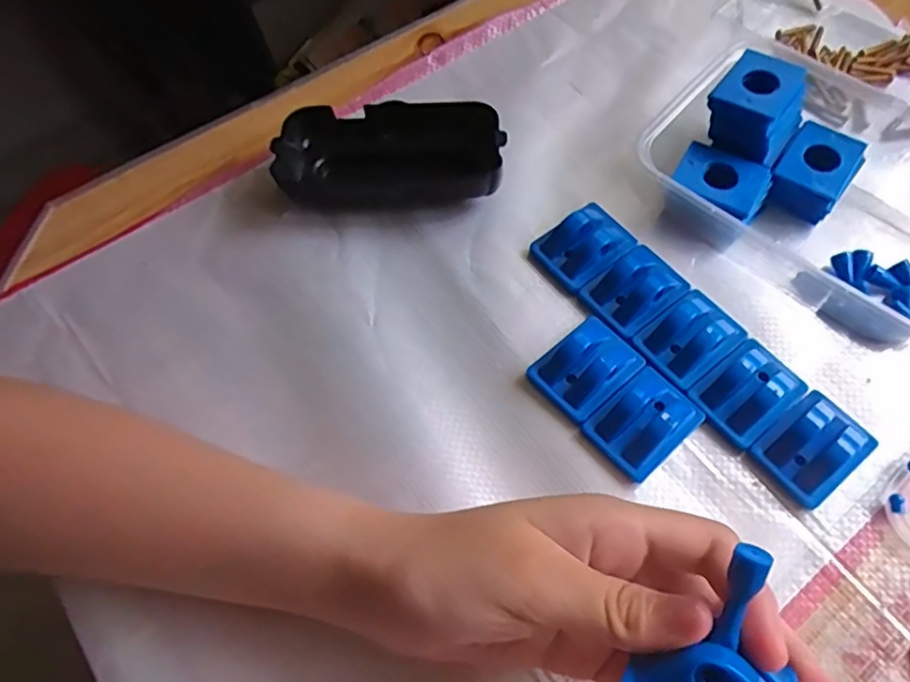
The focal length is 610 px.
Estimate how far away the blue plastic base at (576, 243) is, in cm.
29.5
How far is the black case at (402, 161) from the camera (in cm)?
31.2
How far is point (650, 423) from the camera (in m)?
0.246
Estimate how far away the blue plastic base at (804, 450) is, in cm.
25.0
